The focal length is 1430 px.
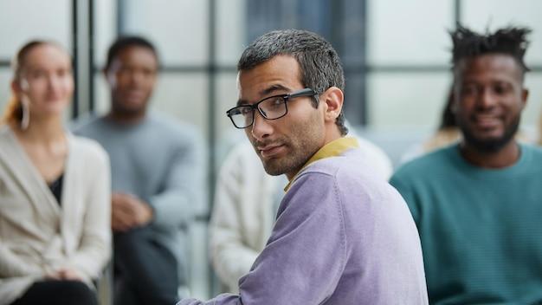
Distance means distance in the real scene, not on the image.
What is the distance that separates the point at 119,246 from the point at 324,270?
120 inches

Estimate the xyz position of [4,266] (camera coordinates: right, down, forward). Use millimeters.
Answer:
(-835, 357, 4475)

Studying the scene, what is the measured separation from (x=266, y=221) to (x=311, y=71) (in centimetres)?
246

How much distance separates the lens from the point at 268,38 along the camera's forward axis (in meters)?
2.54

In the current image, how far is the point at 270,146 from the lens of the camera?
2.53 metres

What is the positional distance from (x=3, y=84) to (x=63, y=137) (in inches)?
70.0

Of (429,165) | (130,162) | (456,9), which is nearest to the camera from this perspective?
(429,165)

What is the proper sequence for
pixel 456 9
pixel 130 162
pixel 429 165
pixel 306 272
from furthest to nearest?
1. pixel 456 9
2. pixel 130 162
3. pixel 429 165
4. pixel 306 272

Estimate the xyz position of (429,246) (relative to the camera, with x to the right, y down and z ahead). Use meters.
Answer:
(0.42, 0.25, 3.83)

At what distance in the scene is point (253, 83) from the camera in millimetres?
2516

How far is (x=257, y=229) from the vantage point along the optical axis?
4.96m

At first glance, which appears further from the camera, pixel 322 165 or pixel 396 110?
pixel 396 110

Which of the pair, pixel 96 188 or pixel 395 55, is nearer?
pixel 96 188

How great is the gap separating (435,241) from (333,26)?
4081 mm

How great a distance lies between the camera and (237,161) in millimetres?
5130

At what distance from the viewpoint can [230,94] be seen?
25.6ft

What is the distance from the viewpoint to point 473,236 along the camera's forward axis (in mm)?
3838

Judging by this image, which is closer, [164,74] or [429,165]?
[429,165]

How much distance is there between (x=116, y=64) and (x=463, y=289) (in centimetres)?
263

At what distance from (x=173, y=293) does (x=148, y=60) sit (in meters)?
1.11

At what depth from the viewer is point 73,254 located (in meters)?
4.71

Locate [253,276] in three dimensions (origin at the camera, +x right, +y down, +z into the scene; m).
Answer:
(-0.03, 0.20, 2.29)

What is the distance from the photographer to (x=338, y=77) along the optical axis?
2.65m
